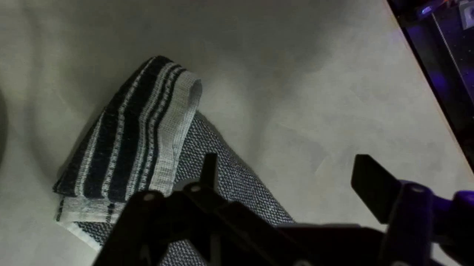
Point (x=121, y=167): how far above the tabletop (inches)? About 1.4 inches
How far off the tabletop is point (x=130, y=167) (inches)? About 1.4 inches
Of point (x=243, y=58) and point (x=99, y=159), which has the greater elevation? Point (x=99, y=159)
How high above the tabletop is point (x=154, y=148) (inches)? About 1.5 inches
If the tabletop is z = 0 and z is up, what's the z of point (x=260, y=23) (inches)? About 0.0 inches
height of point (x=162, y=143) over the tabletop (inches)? About 1.5 inches
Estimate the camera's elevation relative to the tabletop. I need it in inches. About 11.0 inches
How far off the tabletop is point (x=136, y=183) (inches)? About 1.4 inches
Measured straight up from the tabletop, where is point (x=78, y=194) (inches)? About 0.9 inches
